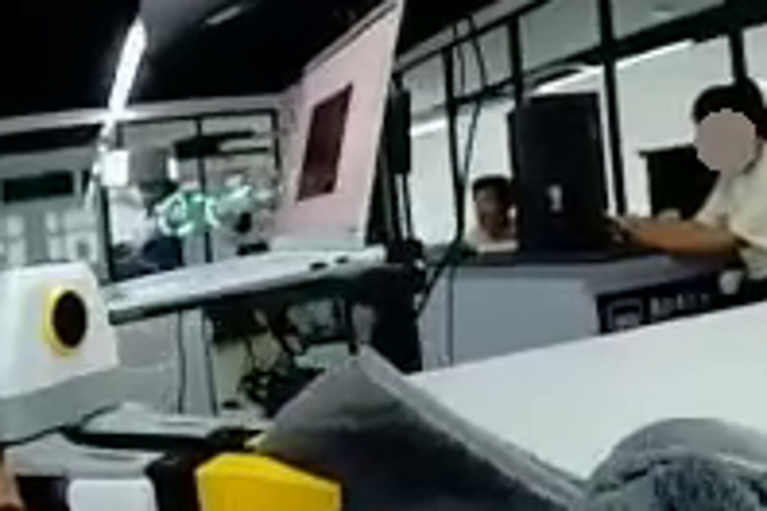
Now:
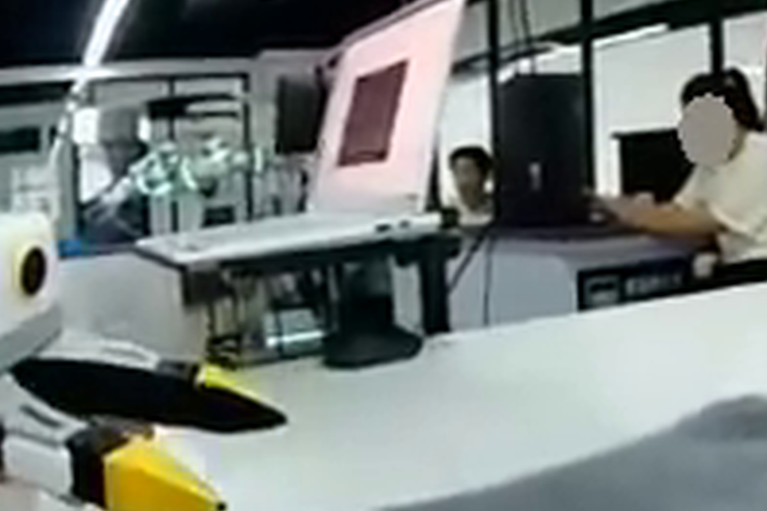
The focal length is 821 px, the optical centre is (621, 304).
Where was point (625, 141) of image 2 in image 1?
[652, 158]
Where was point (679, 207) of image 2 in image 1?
[700, 223]
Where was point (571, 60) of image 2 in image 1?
[594, 80]
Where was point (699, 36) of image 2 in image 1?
[719, 49]
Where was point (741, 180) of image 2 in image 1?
[762, 192]
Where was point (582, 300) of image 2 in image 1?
[604, 323]
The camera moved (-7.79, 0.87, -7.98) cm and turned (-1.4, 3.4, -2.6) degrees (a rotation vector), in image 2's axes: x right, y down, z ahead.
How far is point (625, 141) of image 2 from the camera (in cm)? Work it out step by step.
Match in image 1: (652, 158)
Lens distortion: small
Corrected for the turn = (652, 158) rotated by (1.4, -3.4, 2.6) degrees = (610, 138)
Disparity in x = 610 - 625 = -15 px
Pixels from centre = 610 - 621 = -11 px
Depth = (focal length * move right - pixels from centre * move ahead) / disparity = (821 * (-7.79) - (-11) * (-7.98)) / (-15) = (-6395.59 - 87.78) / (-15) = -6483.37 / (-15) = 432.2 cm
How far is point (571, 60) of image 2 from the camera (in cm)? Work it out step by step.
Match in image 1: (594, 80)
Lens distortion: too large to triangulate
Depth by eye: about 490.1 cm
